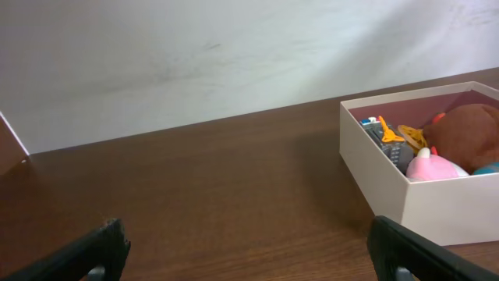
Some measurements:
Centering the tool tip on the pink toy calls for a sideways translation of 203 millimeters right.
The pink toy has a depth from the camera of 282 millimeters.
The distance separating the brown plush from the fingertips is 330 millimeters.
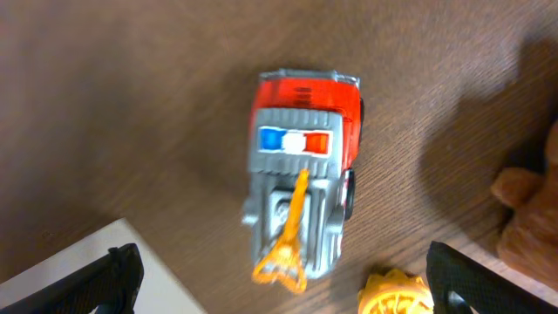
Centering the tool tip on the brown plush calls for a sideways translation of 137 millimeters right.
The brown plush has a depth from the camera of 154 millimeters.
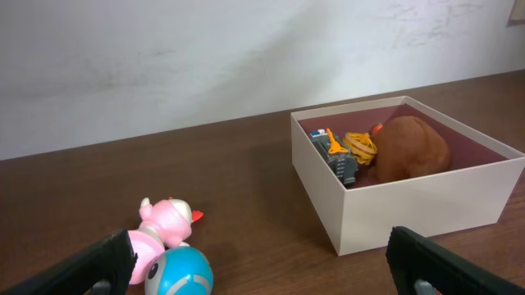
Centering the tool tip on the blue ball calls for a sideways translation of 69 millimeters left.
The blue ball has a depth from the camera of 220 millimeters.
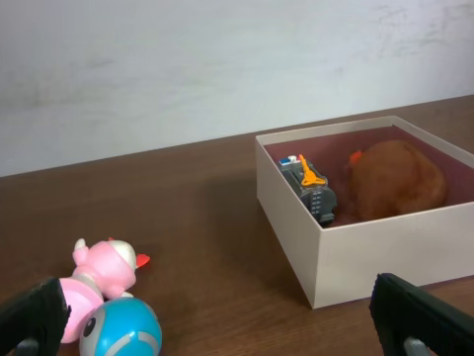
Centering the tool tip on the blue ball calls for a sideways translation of 69 millimeters left.
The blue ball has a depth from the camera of 221 millimeters.
